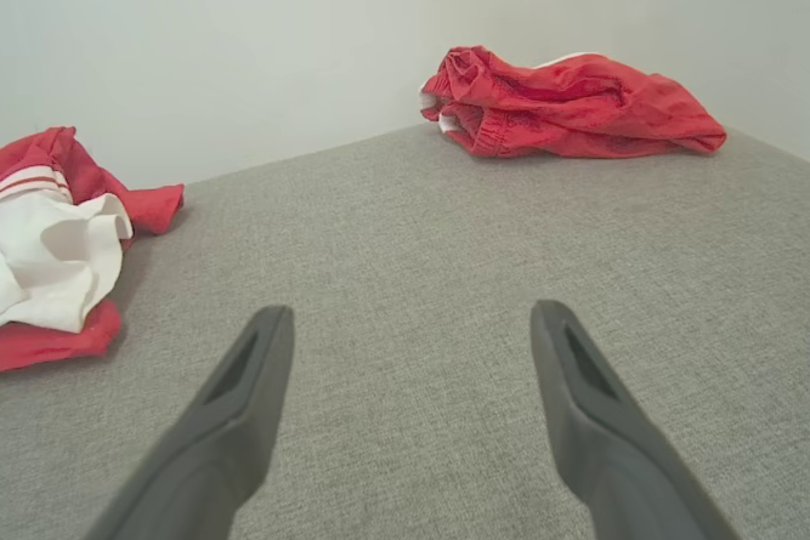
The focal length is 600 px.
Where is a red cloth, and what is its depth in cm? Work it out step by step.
Position in the image: (581, 106)
Opposite edges: (571, 155), (577, 54)
Apparent size = sqrt((577 - 571)^2 + (155 - 54)^2) = 101 px
True size ≈ 6.0 cm
Depth = focal length * true size / apparent size = 600 * 6.0 / 101 = 35.6 cm
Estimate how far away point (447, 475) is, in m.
0.196
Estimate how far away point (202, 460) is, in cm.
7.5
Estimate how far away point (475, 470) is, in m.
0.197
